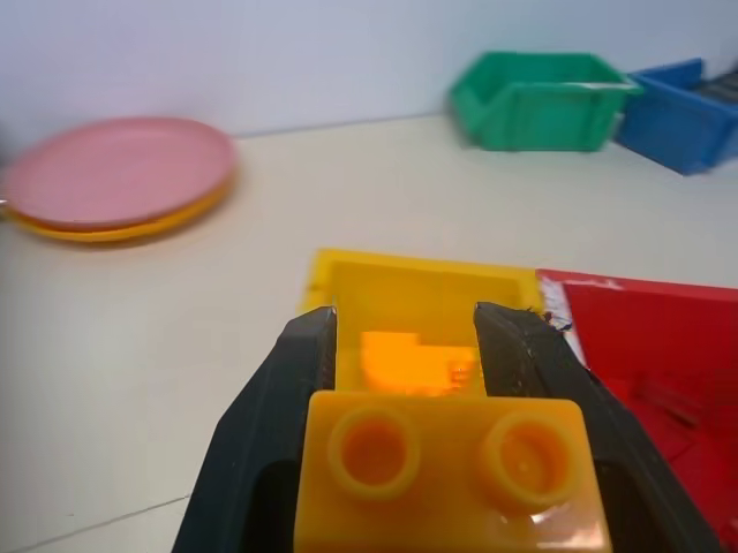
Can you measure the point at 497,345 to the block @ 450,471? -> 4 cm
Could you estimate how far the block @ 450,471 is from the camera? -> 6 cm
Find the depth of the point at 368,300. -> 28 cm
Say the depth of the point at 44,118. -> 50 cm
Give me the depth of the point at 497,345. -> 9 cm
What's the spatial distance between the point at 356,394 and the point at 567,278? -> 23 cm
between the point at 356,394 and the point at 552,301 which is further from camera -> the point at 552,301
